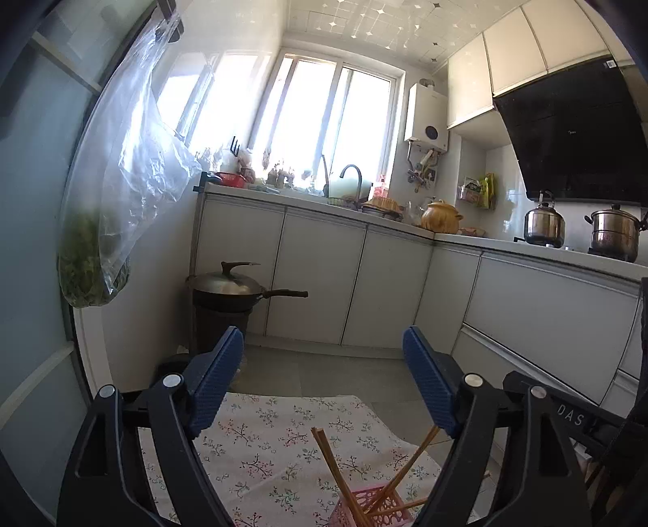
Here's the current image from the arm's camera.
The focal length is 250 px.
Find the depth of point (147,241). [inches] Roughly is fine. Roughly 25 inches.
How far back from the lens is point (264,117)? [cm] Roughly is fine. Roughly 167 centimeters.
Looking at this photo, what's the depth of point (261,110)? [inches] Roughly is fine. Roughly 64 inches.
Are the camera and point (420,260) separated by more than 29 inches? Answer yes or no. Yes.
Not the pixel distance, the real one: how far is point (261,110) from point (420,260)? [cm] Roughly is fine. Roughly 159 centimeters.
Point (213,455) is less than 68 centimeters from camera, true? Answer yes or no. Yes.
